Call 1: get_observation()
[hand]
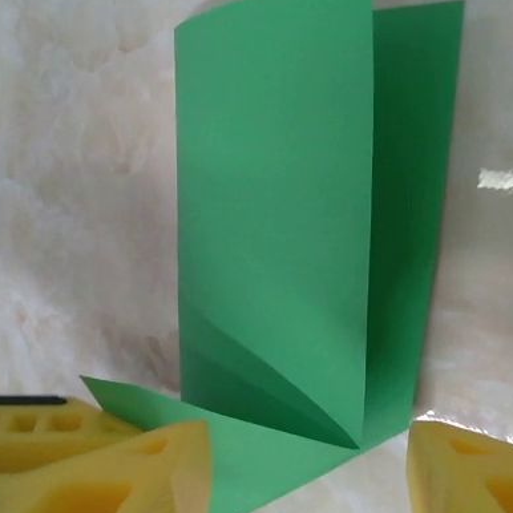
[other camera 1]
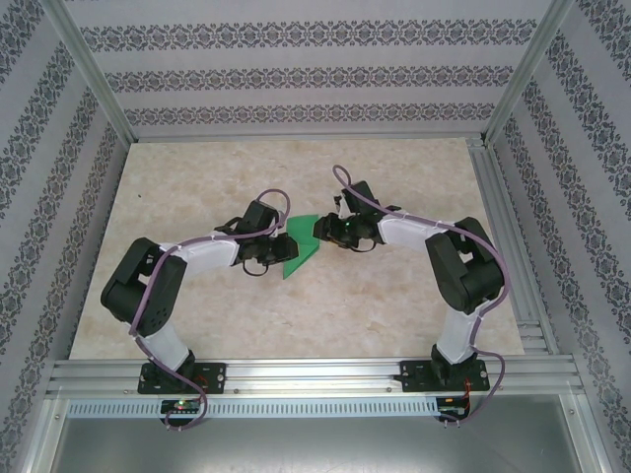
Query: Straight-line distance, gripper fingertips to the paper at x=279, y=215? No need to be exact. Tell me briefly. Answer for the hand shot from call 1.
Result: 67 mm, roughly.
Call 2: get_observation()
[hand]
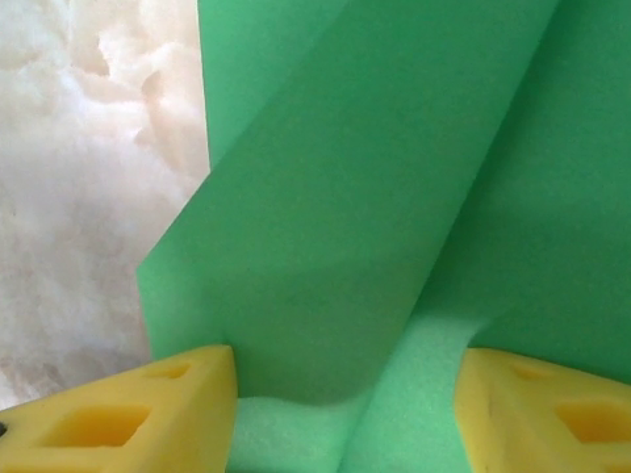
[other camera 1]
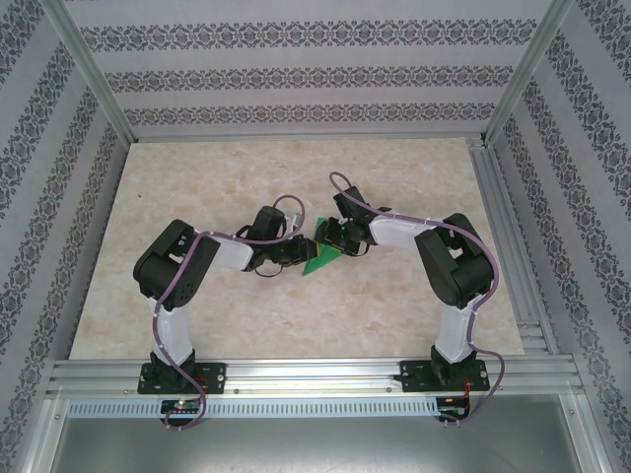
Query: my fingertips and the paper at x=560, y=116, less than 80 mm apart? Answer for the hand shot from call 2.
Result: yes
